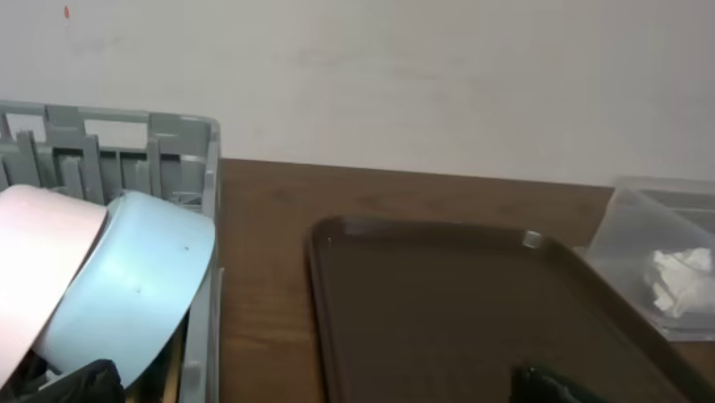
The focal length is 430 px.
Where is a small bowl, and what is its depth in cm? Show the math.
Position in the image: (120, 312)
Edges: (83, 267), (181, 319)
Size in the image = √((181 - 83)² + (319 - 267)²) = 111 px
True size ≈ 4.9 cm
Distance from the camera = focal length · true size / size in the image = 430 · 4.9 / 111 = 19.0 cm
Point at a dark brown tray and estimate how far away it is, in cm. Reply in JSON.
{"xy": [451, 300], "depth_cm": 39.3}
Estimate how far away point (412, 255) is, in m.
0.445
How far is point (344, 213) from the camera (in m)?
0.510
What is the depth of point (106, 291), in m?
0.190
